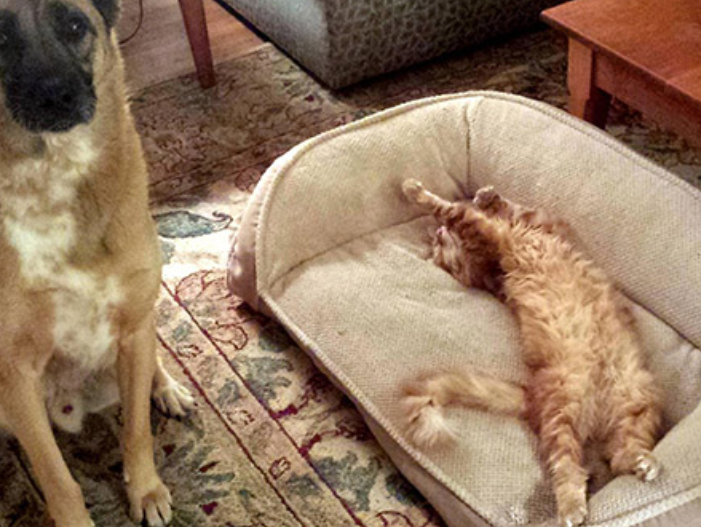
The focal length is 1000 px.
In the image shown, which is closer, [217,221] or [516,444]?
[516,444]

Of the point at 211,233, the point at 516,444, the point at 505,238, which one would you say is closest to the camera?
the point at 516,444

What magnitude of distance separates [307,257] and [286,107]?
78 centimetres

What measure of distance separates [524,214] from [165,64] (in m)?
1.35

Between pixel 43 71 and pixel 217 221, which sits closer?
pixel 43 71

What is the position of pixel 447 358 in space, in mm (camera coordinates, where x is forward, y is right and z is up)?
(1723, 168, -164)

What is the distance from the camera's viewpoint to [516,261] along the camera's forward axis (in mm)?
1818

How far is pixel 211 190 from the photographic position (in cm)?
233

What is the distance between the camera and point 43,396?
1.47 metres

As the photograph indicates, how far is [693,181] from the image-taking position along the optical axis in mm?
2256

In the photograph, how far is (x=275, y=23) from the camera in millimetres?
2751

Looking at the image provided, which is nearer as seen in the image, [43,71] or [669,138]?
[43,71]

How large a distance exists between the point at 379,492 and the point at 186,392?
41 cm

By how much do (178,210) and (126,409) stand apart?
0.81 metres

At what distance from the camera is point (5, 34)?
1235 mm

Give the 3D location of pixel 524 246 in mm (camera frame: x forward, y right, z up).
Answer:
(1831, 319, 31)

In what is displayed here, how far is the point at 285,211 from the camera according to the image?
1893 millimetres

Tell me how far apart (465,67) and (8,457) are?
5.23 ft

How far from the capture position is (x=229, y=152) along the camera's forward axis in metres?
2.45

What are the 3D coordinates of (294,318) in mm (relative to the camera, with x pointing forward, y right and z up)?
(1810, -102, -100)

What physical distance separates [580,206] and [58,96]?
1.04 m

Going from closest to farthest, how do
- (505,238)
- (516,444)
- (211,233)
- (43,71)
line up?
(43,71) → (516,444) → (505,238) → (211,233)

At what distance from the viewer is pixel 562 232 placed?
6.17 ft
